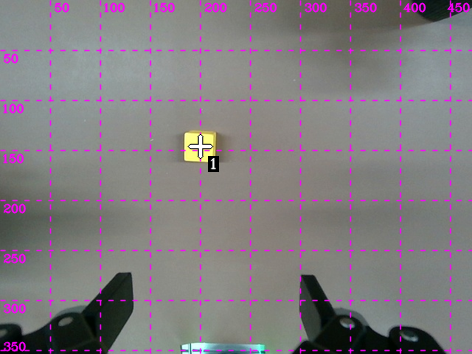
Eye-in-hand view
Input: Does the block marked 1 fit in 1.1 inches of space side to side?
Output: no
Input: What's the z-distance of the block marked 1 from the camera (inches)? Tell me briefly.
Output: About 19.5 inches from the camera.
